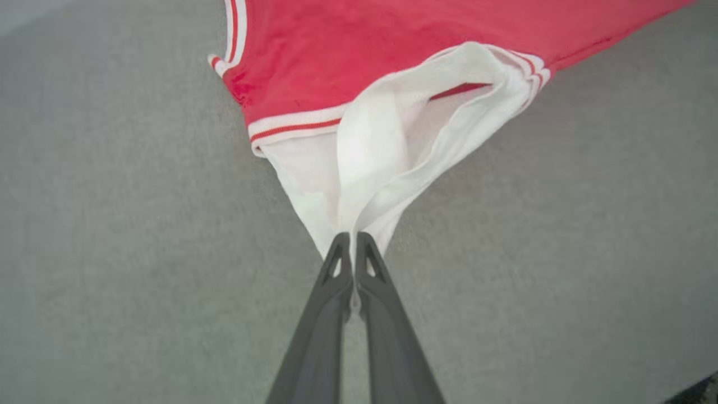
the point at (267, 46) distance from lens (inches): 7.6
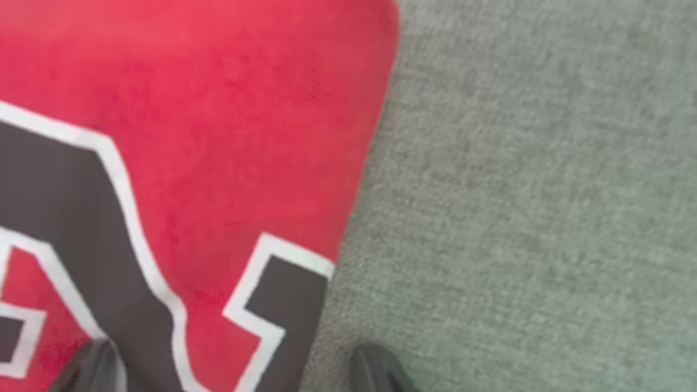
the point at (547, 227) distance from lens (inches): 3.9
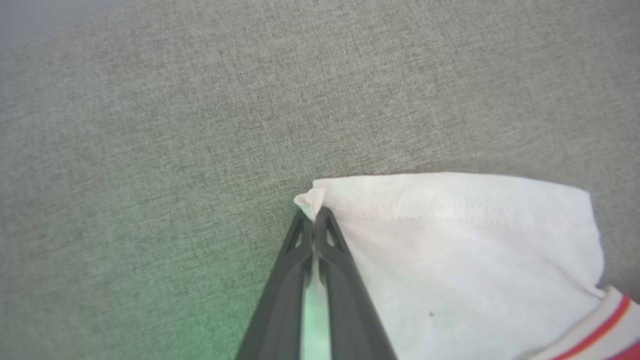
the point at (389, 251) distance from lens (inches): 4.1
